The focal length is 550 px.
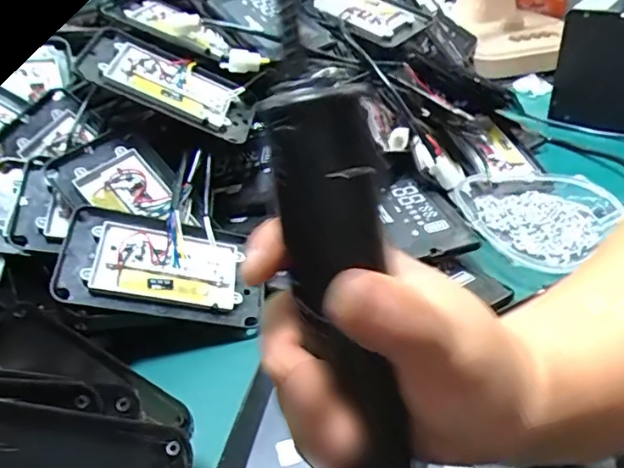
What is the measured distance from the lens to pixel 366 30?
671 millimetres

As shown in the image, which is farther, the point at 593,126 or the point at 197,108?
the point at 593,126

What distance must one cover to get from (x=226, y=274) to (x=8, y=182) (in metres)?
0.21

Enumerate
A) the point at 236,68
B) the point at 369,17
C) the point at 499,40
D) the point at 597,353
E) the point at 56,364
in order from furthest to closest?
1. the point at 499,40
2. the point at 369,17
3. the point at 236,68
4. the point at 56,364
5. the point at 597,353

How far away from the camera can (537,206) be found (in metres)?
0.54

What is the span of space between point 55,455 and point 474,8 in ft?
3.32

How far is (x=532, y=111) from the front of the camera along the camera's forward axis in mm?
821

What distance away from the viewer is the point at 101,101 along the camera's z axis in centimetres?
54.5

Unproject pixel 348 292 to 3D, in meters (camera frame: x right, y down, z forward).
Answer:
(0.011, 0.017, 0.162)

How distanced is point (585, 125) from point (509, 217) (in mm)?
258

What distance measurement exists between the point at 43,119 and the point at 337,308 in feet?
1.46

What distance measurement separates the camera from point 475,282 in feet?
1.47

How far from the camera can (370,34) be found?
2.168 feet

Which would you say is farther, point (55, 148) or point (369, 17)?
point (369, 17)

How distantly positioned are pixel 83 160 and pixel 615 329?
1.354ft

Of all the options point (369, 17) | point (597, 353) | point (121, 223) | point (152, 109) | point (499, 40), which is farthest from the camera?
point (499, 40)

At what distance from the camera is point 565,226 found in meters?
0.51

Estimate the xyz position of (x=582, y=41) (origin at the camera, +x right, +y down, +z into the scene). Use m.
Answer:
(0.327, -0.233, 0.663)

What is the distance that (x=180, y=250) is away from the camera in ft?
1.47

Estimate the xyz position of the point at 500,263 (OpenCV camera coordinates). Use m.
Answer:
(0.161, 0.025, 0.468)

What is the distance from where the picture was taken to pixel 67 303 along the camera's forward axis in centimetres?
39.2

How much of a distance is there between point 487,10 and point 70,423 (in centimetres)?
102.1
